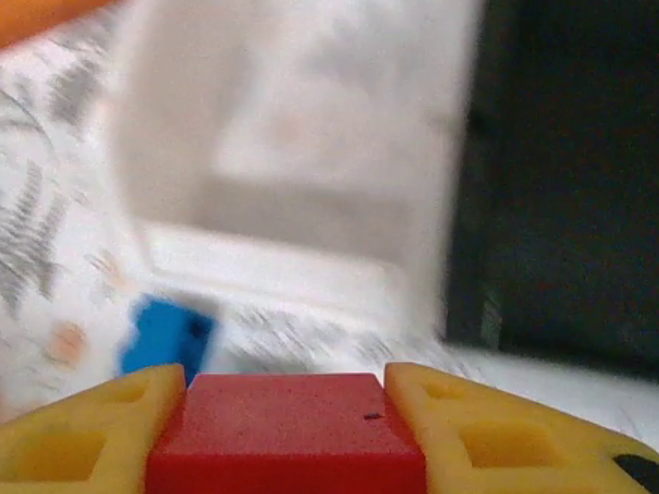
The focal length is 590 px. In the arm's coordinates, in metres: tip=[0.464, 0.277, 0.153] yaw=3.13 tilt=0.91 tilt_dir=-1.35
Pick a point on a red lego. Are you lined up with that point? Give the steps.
Red lego: pixel (286, 451)
Where the gripper would land if lowered straight down: (284, 395)
Error right in the picture ≈ 0.007 m
Error up in the picture ≈ -0.008 m
Picture right, in the arm's axes = (cos(yaw), sin(yaw)) = (cos(3.13), sin(3.13)) = (-1.000, 0.012)
Picture up, in the arm's axes = (-sin(yaw), cos(yaw)) = (-0.012, -1.000)
Move = error right × picture right + error up × picture up = 0.007 × (-1.000, 0.012) + (-0.008) × (-0.012, -1.000) = (-0.007, 0.008) m
Goal = tip + move = (0.464, 0.277) + (-0.007, 0.008) = (0.457, 0.285) m
Length of the move = √((-0.007)² + 0.008²) = 0.011 m
Lined up (within 0.02 m)? 0.011 < 0.02, so yes
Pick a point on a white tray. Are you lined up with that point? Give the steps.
White tray: pixel (288, 226)
Where the gripper would land if lowered straight down: (284, 395)
Error right in the picture ≈ -0.035 m
Error up in the picture ≈ 0.078 m
Picture right, in the arm's axes = (cos(yaw), sin(yaw)) = (cos(3.13), sin(3.13)) = (-1.000, 0.012)
Picture up, in the arm's axes = (-sin(yaw), cos(yaw)) = (-0.012, -1.000)
Move = error right × picture right + error up × picture up = -0.035 × (-1.000, 0.012) + 0.078 × (-0.012, -1.000) = (0.034, -0.078) m
Goal = tip + move = (0.464, 0.277) + (0.034, -0.078) = (0.498, 0.199) m
Length of the move = √(0.034² + (-0.078)²) = 0.085 m
Lined up (within 0.02 m)? 0.085 ≥ 0.02, so no
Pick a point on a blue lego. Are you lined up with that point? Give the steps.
Blue lego: pixel (169, 336)
Where the gripper would land if lowered straight down: (284, 395)
Error right in the picture ≈ -0.072 m
Error up in the picture ≈ 0.030 m
Picture right, in the arm's axes = (cos(yaw), sin(yaw)) = (cos(3.13), sin(3.13)) = (-1.000, 0.012)
Picture up, in the arm's axes = (-sin(yaw), cos(yaw)) = (-0.012, -1.000)
Move = error right × picture right + error up × picture up = -0.072 × (-1.000, 0.012) + 0.030 × (-0.012, -1.000) = (0.072, -0.031) m
Goal = tip + move = (0.464, 0.277) + (0.072, -0.031) = (0.536, 0.246) m
Length of the move = √(0.072² + (-0.031)²) = 0.078 m
Lined up (within 0.02 m)? 0.078 ≥ 0.02, so no
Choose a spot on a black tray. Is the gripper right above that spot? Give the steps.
Black tray: pixel (617, 84)
Where the gripper would land if lowered straight down: (284, 395)
Error right in the picture ≈ 0.102 m
Error up in the picture ≈ 0.118 m
Picture right, in the arm's axes = (cos(yaw), sin(yaw)) = (cos(3.13), sin(3.13)) = (-1.000, 0.012)
Picture up, in the arm's axes = (-sin(yaw), cos(yaw)) = (-0.012, -1.000)
Move = error right × picture right + error up × picture up = 0.102 × (-1.000, 0.012) + 0.118 × (-0.012, -1.000) = (-0.103, -0.117) m
Goal = tip + move = (0.464, 0.277) + (-0.103, -0.117) = (0.361, 0.160) m
Length of the move = √((-0.103)² + (-0.117)²) = 0.156 m
Lined up (within 0.02 m)? 0.156 ≥ 0.02, so no
